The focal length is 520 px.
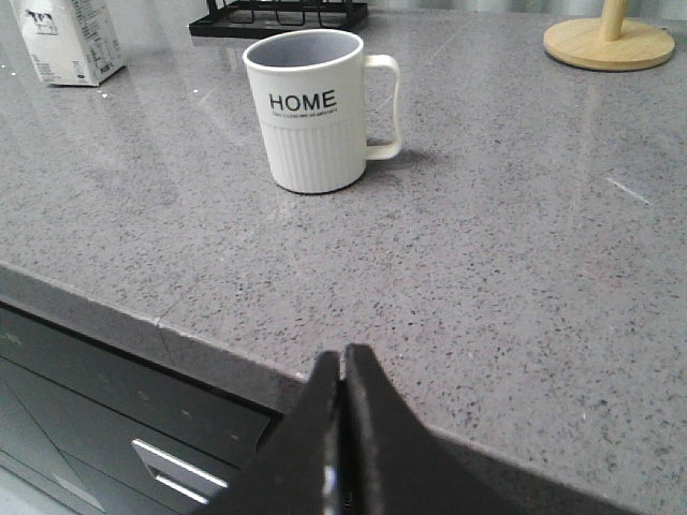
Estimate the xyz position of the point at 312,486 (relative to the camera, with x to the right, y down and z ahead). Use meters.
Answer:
(-0.004, 0.030, 0.066)

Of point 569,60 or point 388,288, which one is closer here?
point 388,288

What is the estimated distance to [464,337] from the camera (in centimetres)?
26.1

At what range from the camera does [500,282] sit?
0.949ft

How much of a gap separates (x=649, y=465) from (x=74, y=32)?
2.119ft

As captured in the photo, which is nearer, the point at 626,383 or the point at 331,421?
the point at 331,421

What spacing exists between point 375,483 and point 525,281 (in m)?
0.240

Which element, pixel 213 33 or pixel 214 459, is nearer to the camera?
pixel 214 459

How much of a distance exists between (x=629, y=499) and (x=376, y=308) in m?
0.138

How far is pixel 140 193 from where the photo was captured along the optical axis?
41.5cm

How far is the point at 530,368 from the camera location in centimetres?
24.3

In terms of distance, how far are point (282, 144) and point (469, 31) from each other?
0.392 meters

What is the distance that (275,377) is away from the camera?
260mm

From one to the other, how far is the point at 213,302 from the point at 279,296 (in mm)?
38

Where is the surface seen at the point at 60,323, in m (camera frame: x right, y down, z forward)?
(-0.196, 0.053, 0.362)

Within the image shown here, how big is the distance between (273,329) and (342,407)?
7.51 inches

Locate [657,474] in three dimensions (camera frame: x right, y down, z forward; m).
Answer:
(0.116, 0.086, 0.199)

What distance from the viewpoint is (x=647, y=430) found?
21.3 cm

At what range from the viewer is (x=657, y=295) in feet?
0.889

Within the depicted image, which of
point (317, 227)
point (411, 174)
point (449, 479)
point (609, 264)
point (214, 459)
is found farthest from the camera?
point (214, 459)

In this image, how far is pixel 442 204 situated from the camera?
0.357m

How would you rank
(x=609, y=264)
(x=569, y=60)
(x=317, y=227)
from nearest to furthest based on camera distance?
(x=609, y=264) < (x=317, y=227) < (x=569, y=60)

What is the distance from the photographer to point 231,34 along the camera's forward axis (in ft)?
2.420
